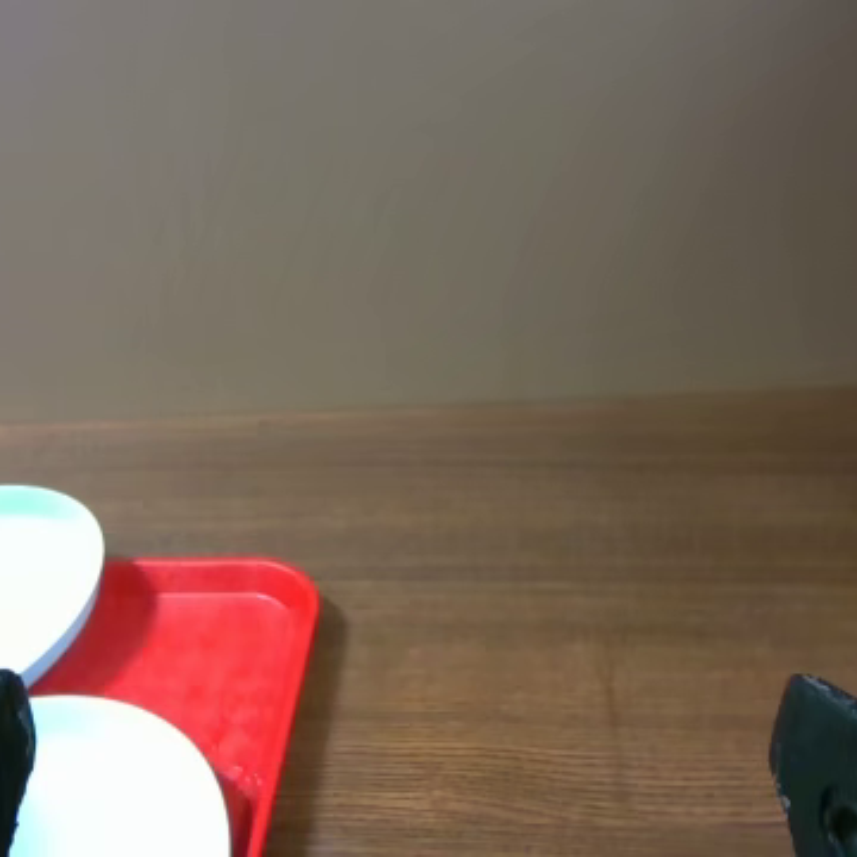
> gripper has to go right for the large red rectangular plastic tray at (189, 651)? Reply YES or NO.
NO
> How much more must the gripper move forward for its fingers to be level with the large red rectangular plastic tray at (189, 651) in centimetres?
22.3
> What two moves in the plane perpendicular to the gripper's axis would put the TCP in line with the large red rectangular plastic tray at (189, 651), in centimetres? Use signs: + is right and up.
-10.5, -18.4
